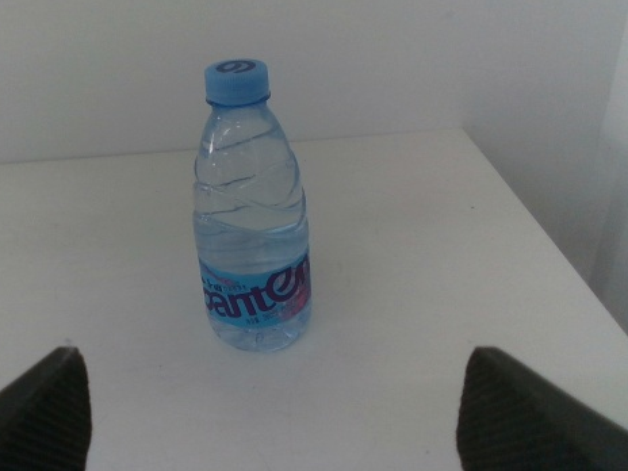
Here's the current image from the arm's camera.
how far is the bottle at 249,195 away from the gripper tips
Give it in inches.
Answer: about 8.0 in
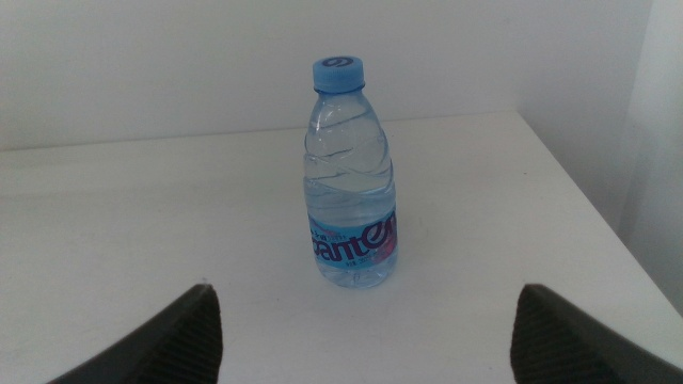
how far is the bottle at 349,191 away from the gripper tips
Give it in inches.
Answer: about 8.0 in
